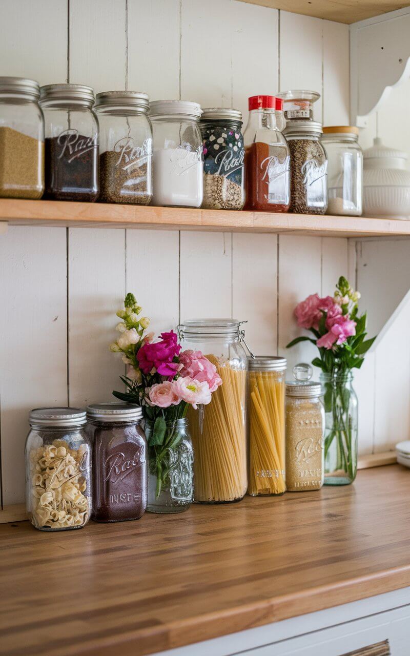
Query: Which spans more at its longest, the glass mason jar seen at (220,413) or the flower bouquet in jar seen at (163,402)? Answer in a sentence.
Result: Setting the glass mason jar seen at (220,413) against the flower bouquet in jar seen at (163,402), the bigger one is the flower bouquet in jar.
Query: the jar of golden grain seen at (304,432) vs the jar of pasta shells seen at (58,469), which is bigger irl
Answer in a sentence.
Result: Between the jar of pasta shells seen at (58,469) and the jar of golden grain seen at (304,432), the bigger item is the jar of golden grain.
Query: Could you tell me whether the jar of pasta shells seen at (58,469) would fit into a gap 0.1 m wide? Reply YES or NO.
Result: YES
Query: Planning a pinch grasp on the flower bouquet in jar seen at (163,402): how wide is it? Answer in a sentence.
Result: For the flower bouquet in jar seen at (163,402), the width is 0.14 m.
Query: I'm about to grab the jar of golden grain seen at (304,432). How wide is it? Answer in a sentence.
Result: The width across the jar of golden grain seen at (304,432) works out to 0.05 m.
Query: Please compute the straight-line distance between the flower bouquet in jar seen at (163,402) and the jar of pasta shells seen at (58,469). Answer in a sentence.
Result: The jar of pasta shells seen at (58,469) lies at a distance from the flower bouquet in jar seen at (163,402) of about 0.16 m.
